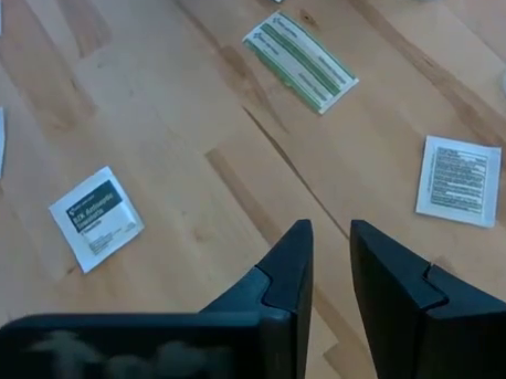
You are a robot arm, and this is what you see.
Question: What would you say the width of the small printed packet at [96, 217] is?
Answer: 4.9 centimetres

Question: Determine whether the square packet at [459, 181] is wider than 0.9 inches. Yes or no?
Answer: yes

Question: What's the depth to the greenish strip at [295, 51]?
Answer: 27.2 centimetres

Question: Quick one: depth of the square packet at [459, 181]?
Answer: 24.3 centimetres

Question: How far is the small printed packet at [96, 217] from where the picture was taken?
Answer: 24.7 centimetres

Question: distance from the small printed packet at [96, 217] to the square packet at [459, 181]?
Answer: 25.0 centimetres

